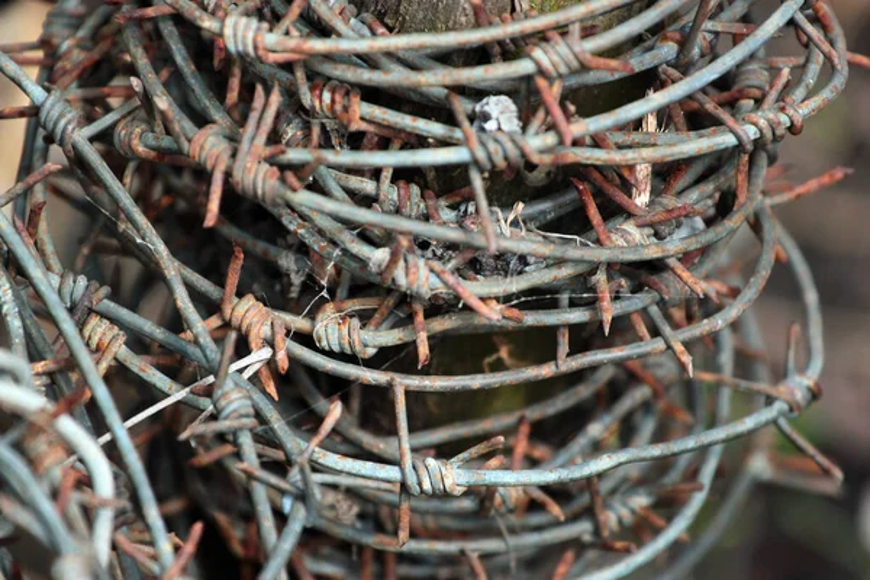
Query: I'd like to know the distance between the wire knot @ x=60, y=121 and the spot at pixel x=544, y=438.
Result: 11.0cm
Query: quick q: the spot at pixel x=544, y=438 under 10cm from the cam? Write 1 for yes and 0 for no.
Result: 0
Query: i need the depth for the wire knot @ x=60, y=121
Result: 24.2cm
Query: Could you estimate how far the spot at pixel x=283, y=324 is from the camera?
Result: 23.7cm
Query: What's the depth to the spot at pixel x=438, y=315?
Result: 24.3cm
Query: Say the depth of the spot at pixel x=589, y=174.
Result: 23.9cm
